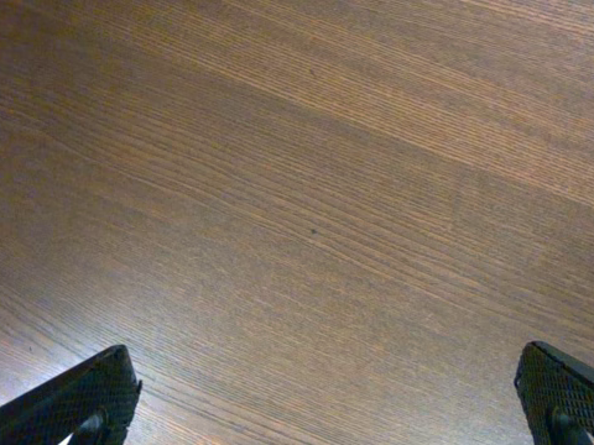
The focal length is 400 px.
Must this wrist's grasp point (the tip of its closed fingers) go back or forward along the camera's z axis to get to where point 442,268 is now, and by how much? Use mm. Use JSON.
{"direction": "forward", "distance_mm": 207}

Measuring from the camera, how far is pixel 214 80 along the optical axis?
34.5 centimetres

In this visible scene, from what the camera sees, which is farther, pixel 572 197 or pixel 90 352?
pixel 90 352

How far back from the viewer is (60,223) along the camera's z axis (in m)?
0.370

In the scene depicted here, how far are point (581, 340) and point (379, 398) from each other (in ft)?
0.517

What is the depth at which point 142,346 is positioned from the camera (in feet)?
1.146

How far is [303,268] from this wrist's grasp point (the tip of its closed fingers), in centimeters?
22.9

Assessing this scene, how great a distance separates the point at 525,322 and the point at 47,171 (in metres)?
0.419

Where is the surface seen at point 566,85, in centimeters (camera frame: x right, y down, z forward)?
(20.5, -10.4, 28.8)

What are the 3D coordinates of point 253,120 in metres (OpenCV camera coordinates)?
(-0.036, -0.084, 0.337)

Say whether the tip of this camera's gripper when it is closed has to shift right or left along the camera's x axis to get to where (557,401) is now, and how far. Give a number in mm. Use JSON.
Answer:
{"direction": "right", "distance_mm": 45}

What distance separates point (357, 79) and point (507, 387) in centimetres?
26.6

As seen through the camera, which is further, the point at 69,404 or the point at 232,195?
the point at 232,195

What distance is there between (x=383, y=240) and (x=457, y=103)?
0.122 m

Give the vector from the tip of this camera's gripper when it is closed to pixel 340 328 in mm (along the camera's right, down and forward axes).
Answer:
(28, 50, 221)

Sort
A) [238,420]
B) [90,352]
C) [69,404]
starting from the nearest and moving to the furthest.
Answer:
[69,404] < [238,420] < [90,352]

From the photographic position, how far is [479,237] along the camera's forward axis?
297 millimetres

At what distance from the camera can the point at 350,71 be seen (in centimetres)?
32.2

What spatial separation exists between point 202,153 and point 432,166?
18.9cm

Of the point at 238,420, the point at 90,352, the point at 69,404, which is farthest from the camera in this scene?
the point at 90,352

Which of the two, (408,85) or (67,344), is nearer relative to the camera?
(408,85)

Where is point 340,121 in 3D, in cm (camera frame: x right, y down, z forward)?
(3.6, -8.1, 32.2)

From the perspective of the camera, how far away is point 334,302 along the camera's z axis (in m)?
0.318

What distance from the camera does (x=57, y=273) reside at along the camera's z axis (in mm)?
368

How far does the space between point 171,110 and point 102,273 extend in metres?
0.152

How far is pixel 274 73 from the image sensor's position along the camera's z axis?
0.335 m

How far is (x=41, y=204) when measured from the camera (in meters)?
0.374
